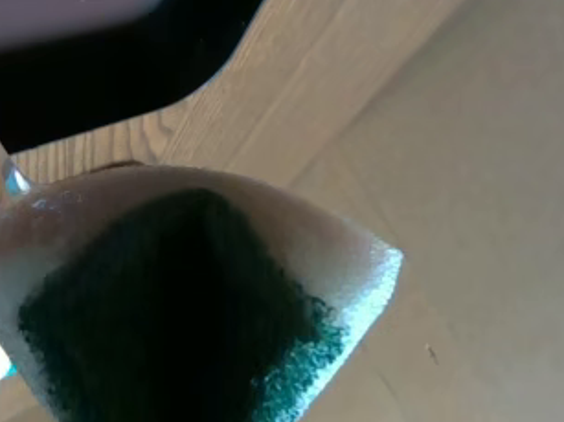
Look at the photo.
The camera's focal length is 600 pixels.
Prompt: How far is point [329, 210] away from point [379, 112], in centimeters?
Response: 13.3

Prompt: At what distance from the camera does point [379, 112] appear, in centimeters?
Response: 58.2

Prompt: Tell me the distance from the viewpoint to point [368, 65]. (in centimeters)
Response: 47.7

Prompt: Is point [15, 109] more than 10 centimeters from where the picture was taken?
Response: yes

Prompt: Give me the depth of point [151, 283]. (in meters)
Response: 0.069

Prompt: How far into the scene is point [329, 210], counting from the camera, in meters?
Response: 0.672

